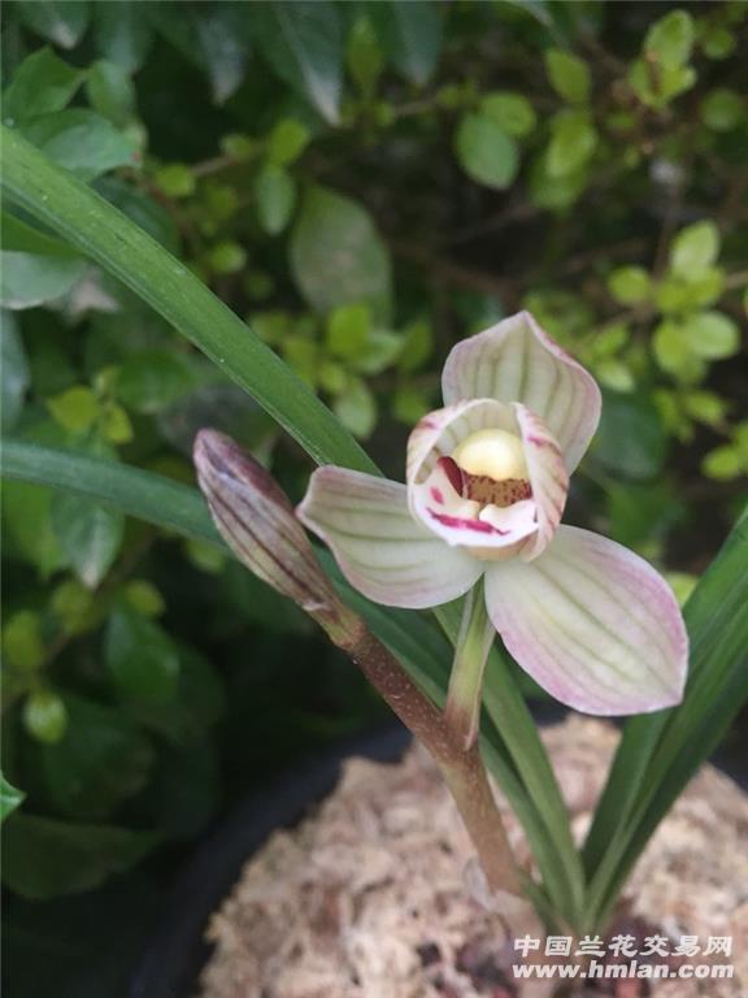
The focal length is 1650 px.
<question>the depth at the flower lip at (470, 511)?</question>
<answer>180 mm</answer>
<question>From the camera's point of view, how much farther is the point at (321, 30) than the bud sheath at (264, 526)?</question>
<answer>81 mm</answer>
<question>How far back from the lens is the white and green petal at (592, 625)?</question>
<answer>183 mm</answer>
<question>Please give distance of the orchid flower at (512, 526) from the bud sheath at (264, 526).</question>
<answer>26 mm</answer>
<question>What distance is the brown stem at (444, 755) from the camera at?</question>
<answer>199 mm</answer>
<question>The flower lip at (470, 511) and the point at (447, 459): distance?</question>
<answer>7 mm</answer>
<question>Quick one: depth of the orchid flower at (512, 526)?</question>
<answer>176 mm</answer>
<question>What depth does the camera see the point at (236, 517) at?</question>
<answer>174 mm</answer>
